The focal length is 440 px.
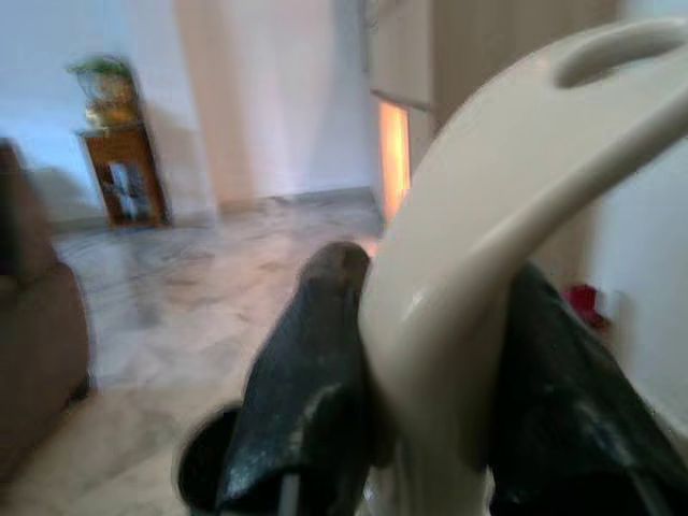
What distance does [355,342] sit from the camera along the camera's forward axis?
0.067m

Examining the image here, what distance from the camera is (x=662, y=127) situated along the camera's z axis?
6.6cm

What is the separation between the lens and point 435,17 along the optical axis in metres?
0.948

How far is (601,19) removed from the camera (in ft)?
3.123

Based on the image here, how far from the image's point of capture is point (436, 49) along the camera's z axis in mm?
967
